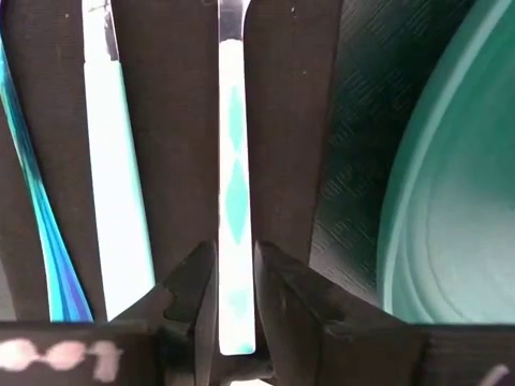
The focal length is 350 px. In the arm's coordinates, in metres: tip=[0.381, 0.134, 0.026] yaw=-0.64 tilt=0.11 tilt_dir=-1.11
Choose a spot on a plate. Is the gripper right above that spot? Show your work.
Plate: at (479, 204)
Going straight down, the gripper lands at: (230, 227)
Offset right in the picture ≈ 0.099 m
Offset up in the picture ≈ 0.005 m
Picture right, in the arm's axes = (cos(yaw), sin(yaw)) = (cos(-0.64), sin(-0.64)) = (0.802, -0.597)
Picture up, in the arm's axes = (-sin(yaw), cos(yaw)) = (0.597, 0.802)
Move = offset right × picture right + offset up × picture up = 0.099 × (0.802, -0.597) + 0.005 × (0.597, 0.802) = (0.082, -0.055) m
Target = tip + move = (0.381, 0.134) + (0.082, -0.055) = (0.463, 0.079) m
Distance to move = √(0.082² + (-0.055)²) = 0.099 m
Lined up (within 0.02 m)? 0.099 ≥ 0.02, so no
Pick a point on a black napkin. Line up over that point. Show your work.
Black napkin: at (173, 128)
Going straight down, the gripper lands at: (230, 227)
Offset right in the picture ≈ -0.019 m
Offset up in the picture ≈ 0.036 m
Picture right, in the arm's axes = (cos(yaw), sin(yaw)) = (cos(-0.64), sin(-0.64)) = (0.802, -0.597)
Picture up, in the arm's axes = (-sin(yaw), cos(yaw)) = (0.597, 0.802)
Move = offset right × picture right + offset up × picture up = -0.019 × (0.802, -0.597) + 0.036 × (0.597, 0.802) = (0.006, 0.040) m
Target = tip + move = (0.381, 0.134) + (0.006, 0.040) = (0.387, 0.174) m
Distance to move = √(0.006² + 0.040²) = 0.040 m
Lined up before moving (within 0.02 m)? 0.040 ≥ 0.02, so no
